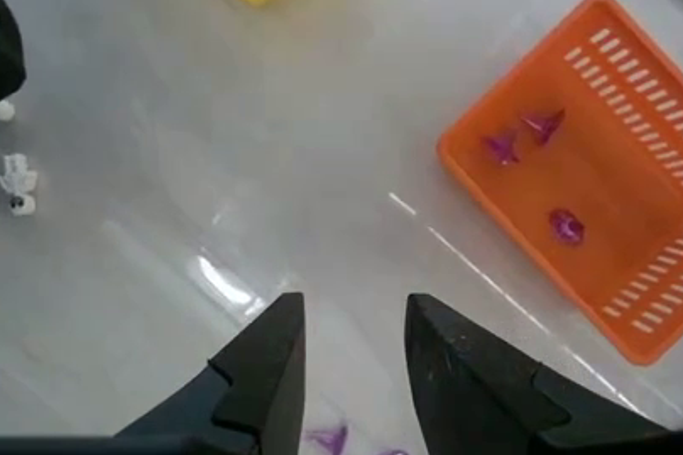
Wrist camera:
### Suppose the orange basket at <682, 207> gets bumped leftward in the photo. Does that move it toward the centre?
Yes.

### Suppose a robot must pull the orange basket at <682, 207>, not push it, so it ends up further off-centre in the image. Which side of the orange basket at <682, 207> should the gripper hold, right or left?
Right.

